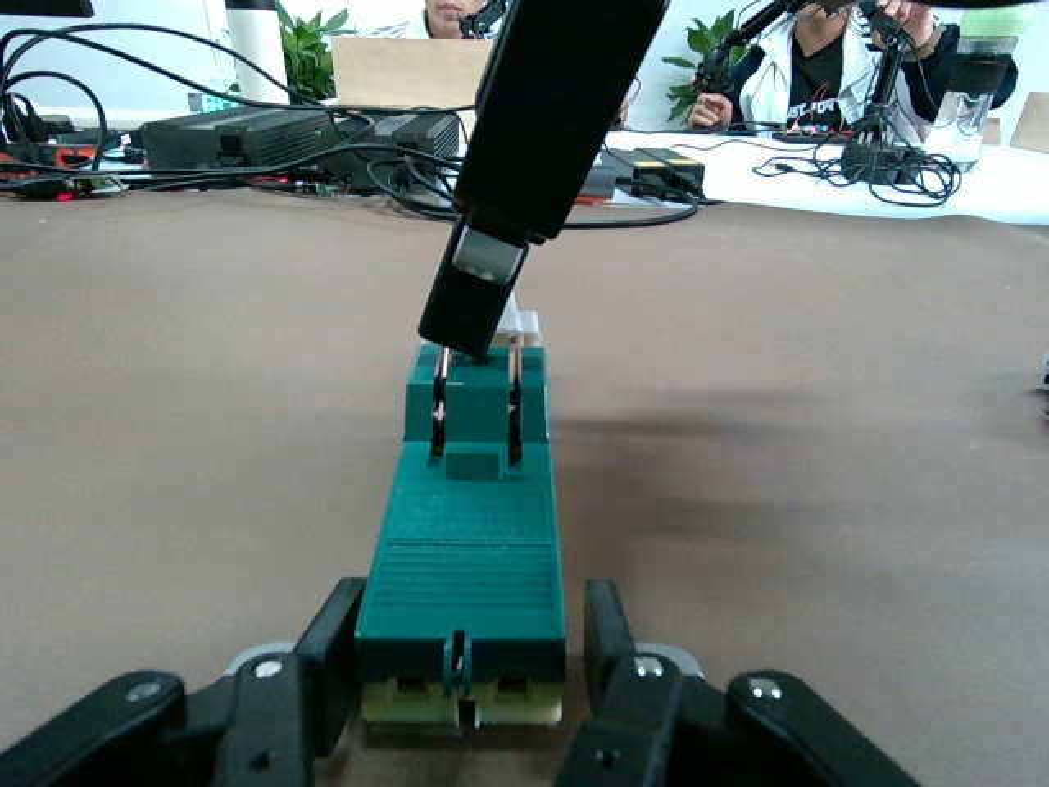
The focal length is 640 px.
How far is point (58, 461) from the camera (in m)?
0.23
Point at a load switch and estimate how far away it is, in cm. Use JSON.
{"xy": [467, 527], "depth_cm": 15.5}
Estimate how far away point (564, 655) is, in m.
0.13
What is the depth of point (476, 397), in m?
0.18
